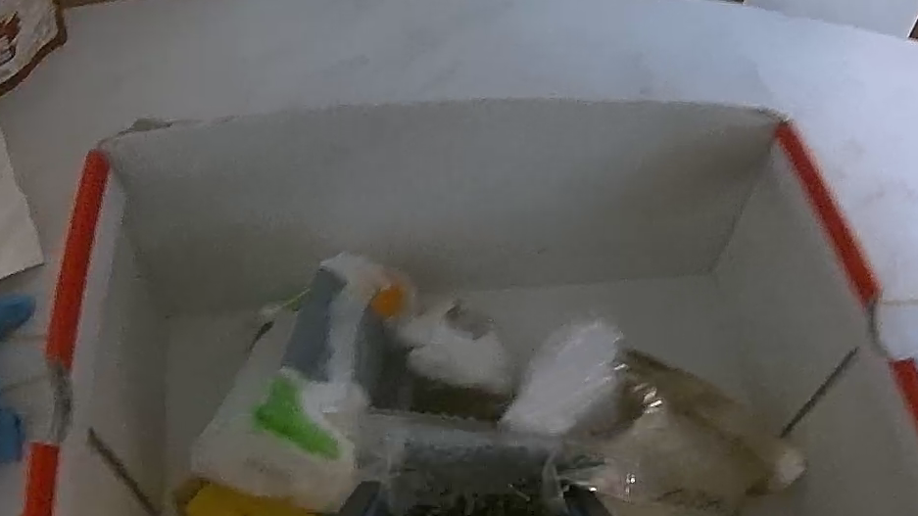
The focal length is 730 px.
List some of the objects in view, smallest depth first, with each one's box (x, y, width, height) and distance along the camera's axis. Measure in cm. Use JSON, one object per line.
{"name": "clear plastic bag", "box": [502, 319, 121, 117], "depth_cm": 27.7}
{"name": "clear plastic bag", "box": [396, 300, 119, 122], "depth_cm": 29.0}

